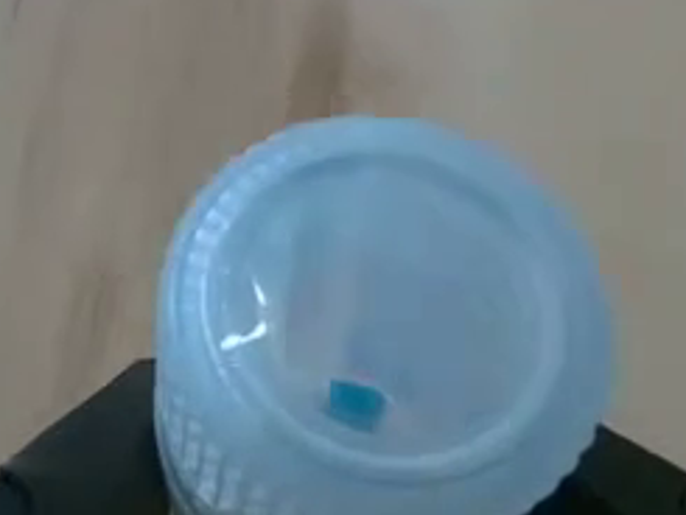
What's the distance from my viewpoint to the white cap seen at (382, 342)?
about 7.5 cm
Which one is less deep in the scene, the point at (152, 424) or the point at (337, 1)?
the point at (152, 424)
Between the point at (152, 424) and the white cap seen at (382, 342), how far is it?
about 2.5 cm
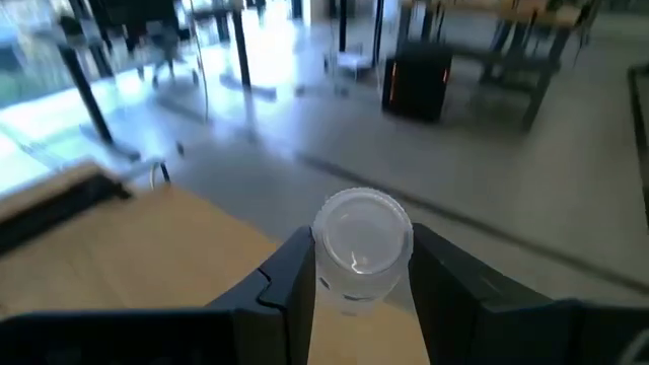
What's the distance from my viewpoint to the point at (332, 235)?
about 10.4 cm
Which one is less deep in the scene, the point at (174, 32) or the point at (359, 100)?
the point at (174, 32)
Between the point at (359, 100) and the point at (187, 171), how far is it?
about 160.1 cm
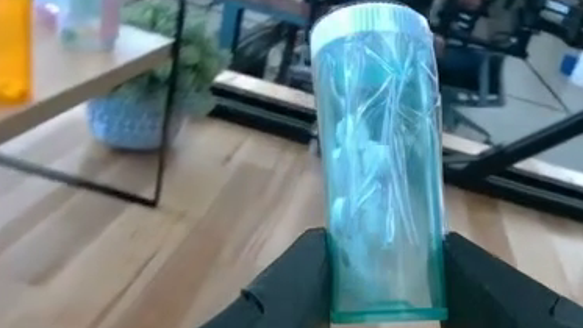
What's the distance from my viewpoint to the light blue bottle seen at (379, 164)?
about 10.3 cm
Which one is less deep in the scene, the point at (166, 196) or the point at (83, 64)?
the point at (83, 64)
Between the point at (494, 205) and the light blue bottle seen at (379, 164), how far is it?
about 53.5 cm
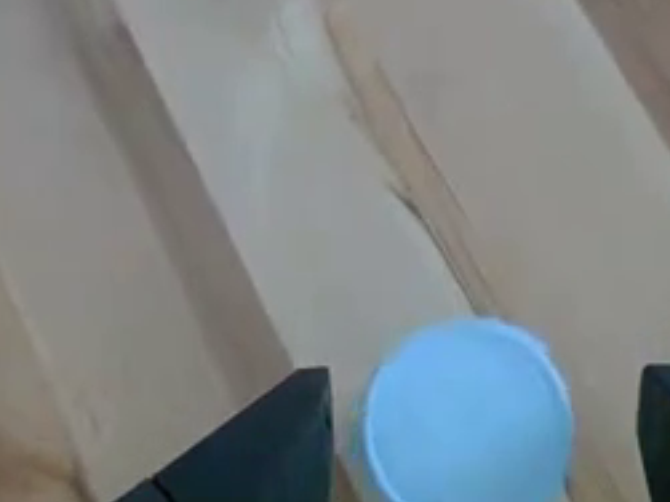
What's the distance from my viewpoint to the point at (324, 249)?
about 17.4 cm
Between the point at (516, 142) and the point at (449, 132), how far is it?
about 1.4 cm
